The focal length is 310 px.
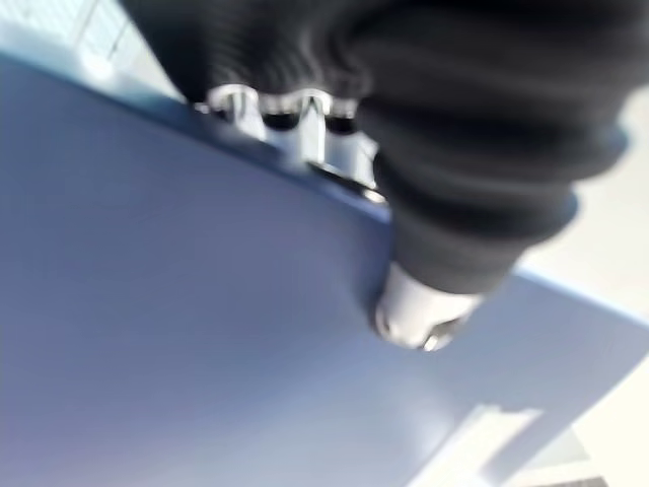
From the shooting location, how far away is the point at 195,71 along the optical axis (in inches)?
2.72

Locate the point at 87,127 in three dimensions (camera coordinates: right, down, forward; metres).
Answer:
(-0.051, -0.026, 0.064)

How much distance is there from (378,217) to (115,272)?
7.2cm

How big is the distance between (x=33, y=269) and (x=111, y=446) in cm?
7.5

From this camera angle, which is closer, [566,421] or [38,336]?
[38,336]

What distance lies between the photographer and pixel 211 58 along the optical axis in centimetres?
6.4

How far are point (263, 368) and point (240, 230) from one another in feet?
0.168

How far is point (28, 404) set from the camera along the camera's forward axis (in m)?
0.095

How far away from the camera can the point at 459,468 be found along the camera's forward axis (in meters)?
0.178

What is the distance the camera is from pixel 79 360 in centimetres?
9.2

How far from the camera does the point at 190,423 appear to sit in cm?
11.0

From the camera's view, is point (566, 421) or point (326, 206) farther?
point (566, 421)

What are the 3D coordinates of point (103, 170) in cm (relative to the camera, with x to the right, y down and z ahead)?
(-5.1, -1.8, 6.8)

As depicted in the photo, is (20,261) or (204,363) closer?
(20,261)

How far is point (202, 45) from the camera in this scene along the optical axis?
6.0 centimetres

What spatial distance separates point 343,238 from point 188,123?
47 millimetres

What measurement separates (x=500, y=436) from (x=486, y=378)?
0.063 m

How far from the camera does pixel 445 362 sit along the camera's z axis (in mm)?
122

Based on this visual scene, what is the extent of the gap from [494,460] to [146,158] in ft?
0.754

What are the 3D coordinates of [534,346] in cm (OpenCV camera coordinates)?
(8.2, 3.8, 12.3)

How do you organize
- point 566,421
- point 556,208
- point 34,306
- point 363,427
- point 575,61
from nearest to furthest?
1. point 575,61
2. point 556,208
3. point 34,306
4. point 363,427
5. point 566,421

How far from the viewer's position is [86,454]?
0.361 feet

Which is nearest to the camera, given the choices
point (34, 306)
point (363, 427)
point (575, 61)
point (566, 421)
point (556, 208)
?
point (575, 61)
